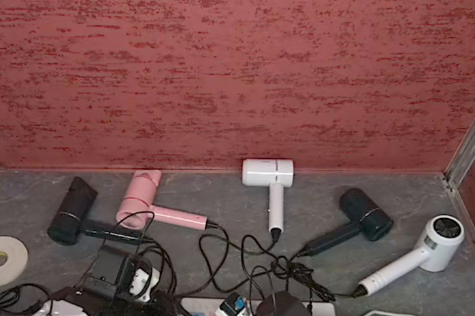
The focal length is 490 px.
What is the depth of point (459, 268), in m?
1.067
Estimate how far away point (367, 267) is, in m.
1.061
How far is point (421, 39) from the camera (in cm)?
98.5
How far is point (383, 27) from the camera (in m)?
0.961
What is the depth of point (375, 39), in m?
0.975
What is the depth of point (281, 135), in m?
1.174
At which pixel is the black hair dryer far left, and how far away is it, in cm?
(69, 224), 106.6 cm
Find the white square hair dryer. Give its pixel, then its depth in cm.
(276, 174), 115.5 cm
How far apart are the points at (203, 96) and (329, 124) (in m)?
0.304
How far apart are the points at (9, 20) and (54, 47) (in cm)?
9.4
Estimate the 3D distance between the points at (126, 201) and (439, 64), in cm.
72.8
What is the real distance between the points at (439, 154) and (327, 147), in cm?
28.4
